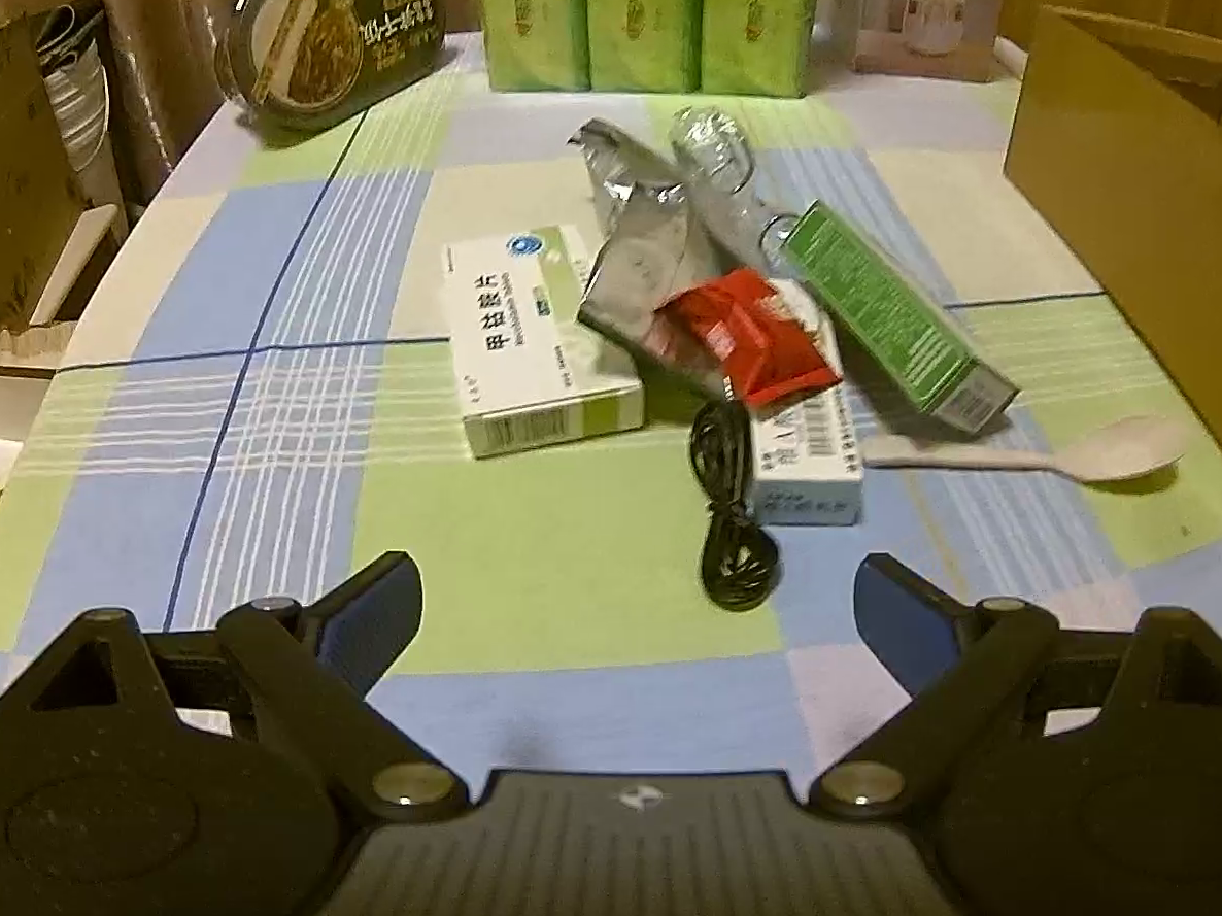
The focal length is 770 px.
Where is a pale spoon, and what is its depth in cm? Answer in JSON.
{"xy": [1131, 448], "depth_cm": 29.0}
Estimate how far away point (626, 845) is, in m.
0.053
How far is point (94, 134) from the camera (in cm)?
111.1
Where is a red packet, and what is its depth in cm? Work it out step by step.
Position in the image: (771, 360)
Edges: (703, 283), (797, 392)
Apparent span = sqrt((797 - 703)^2 + (392 - 283)^2) = 144 px
Real span: about 5.6 cm
Depth = focal length * real span / apparent span = 770 * 5.6 / 144 = 29.9 cm
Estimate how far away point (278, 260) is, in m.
0.399
